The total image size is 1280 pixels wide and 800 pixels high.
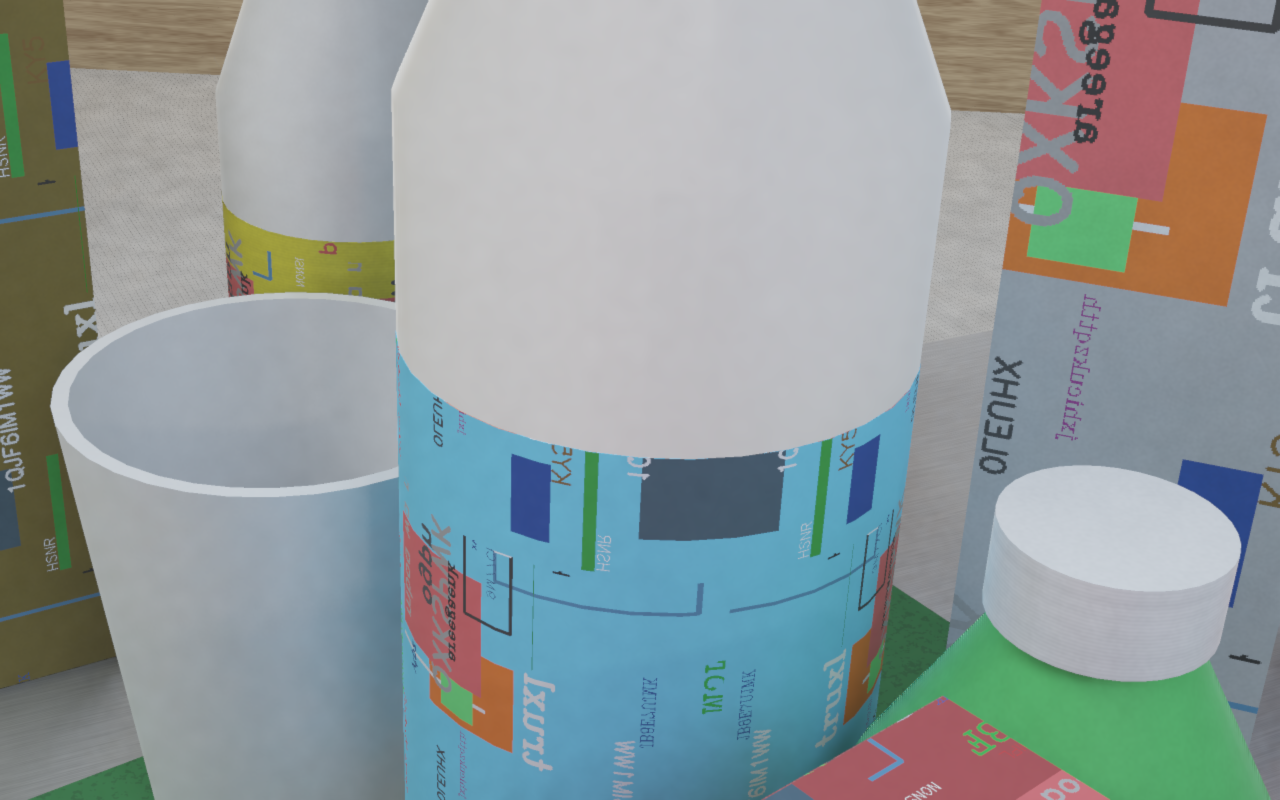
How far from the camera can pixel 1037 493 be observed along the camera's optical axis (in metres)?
0.233

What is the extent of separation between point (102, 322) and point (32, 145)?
1.993m

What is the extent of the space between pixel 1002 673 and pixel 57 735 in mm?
259

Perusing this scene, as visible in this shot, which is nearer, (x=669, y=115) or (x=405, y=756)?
(x=669, y=115)

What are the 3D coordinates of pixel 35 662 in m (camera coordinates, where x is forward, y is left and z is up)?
(0.428, 0.142, -0.062)

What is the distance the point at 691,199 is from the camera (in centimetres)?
21.5

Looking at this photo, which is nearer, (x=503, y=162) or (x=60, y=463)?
(x=503, y=162)

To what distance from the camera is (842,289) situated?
0.228 meters

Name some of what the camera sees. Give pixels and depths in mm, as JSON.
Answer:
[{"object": "cup", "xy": [248, 575], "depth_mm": 315}]

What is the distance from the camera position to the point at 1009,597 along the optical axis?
8.83 inches

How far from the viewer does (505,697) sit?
255 millimetres

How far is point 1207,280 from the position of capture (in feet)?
1.028

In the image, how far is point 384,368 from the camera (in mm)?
379

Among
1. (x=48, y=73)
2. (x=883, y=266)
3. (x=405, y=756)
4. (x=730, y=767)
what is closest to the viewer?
(x=883, y=266)

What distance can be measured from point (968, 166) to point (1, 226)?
2671mm

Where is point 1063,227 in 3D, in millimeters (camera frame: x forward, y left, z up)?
(318, -74, 30)

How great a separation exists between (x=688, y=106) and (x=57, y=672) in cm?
28.0

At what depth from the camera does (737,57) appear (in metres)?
0.214
